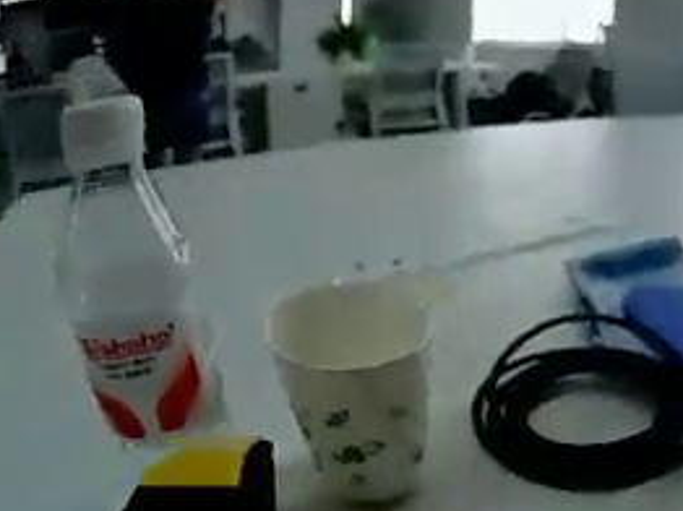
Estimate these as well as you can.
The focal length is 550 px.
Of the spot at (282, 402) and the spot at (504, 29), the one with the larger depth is the spot at (504, 29).
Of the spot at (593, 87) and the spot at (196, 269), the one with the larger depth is the spot at (593, 87).
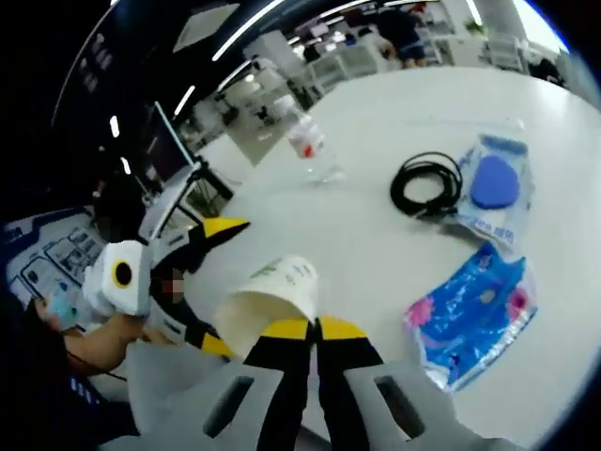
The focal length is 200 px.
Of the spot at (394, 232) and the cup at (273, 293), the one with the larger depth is the spot at (394, 232).
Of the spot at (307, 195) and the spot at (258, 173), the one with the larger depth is the spot at (258, 173).
